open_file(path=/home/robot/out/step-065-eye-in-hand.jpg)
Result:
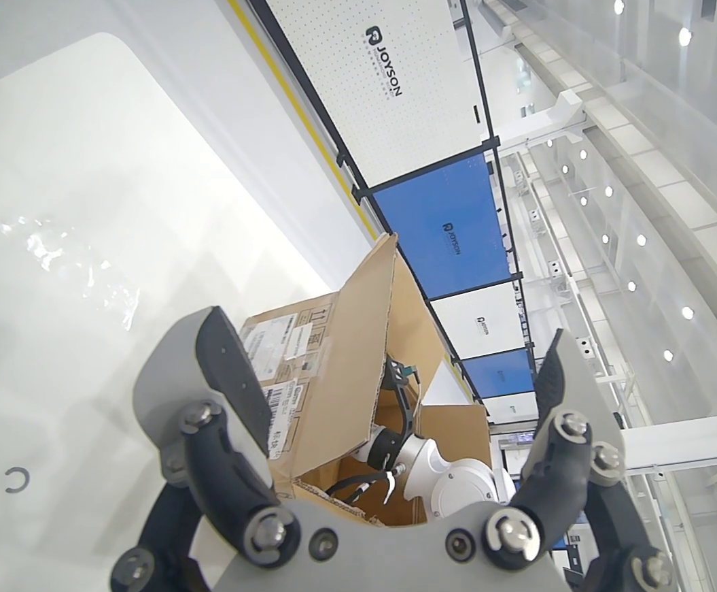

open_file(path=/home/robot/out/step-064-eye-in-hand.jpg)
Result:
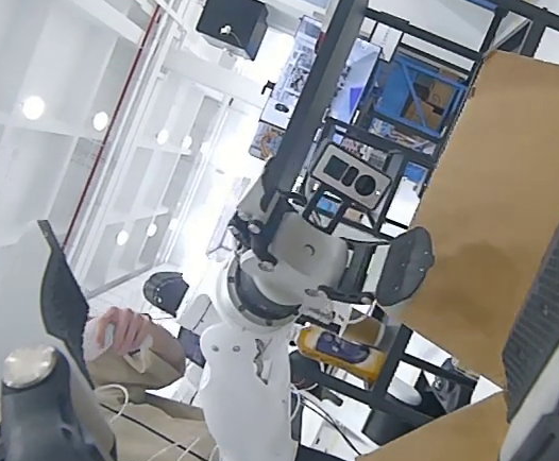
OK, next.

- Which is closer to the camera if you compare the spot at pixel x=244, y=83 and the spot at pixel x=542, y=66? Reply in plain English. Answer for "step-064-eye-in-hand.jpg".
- Comparing how far the spot at pixel x=244, y=83 and the spot at pixel x=542, y=66 are from the camera, the nearer is the spot at pixel x=542, y=66.
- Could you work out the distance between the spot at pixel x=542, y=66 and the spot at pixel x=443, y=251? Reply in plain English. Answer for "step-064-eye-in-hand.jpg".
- The segment joining the spot at pixel x=542, y=66 and the spot at pixel x=443, y=251 has a length of 0.16 m.
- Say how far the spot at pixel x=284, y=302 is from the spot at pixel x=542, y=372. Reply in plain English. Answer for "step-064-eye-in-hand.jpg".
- The estimated distance from the spot at pixel x=542, y=372 to the spot at pixel x=284, y=302 is 0.34 m.
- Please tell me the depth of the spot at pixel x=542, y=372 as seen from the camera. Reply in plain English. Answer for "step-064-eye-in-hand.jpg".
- The range from the camera to the spot at pixel x=542, y=372 is 0.08 m.
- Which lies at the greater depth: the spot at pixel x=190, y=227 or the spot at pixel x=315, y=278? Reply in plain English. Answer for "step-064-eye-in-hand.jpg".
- Of the spot at pixel x=190, y=227 and the spot at pixel x=315, y=278, the one sitting further away is the spot at pixel x=190, y=227.
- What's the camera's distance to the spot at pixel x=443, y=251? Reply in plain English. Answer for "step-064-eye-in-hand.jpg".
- The spot at pixel x=443, y=251 lies at roughly 0.39 m from the camera.
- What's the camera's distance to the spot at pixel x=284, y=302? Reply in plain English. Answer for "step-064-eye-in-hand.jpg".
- The spot at pixel x=284, y=302 has a depth from the camera of 0.41 m.
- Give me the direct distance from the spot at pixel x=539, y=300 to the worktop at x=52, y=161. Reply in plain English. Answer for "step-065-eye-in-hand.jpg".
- Measured in 3D, the distance from the spot at pixel x=539, y=300 to the worktop at x=52, y=161 is 7.21 m.
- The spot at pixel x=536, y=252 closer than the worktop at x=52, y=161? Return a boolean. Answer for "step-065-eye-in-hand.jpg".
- False
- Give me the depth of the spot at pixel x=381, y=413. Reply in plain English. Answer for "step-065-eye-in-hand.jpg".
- In camera coordinates, the spot at pixel x=381, y=413 has a depth of 0.61 m.
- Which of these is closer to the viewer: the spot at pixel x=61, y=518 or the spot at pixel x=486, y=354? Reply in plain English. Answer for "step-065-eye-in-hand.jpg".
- Of the spot at pixel x=486, y=354 and the spot at pixel x=61, y=518, the one nearer the lens is the spot at pixel x=61, y=518.
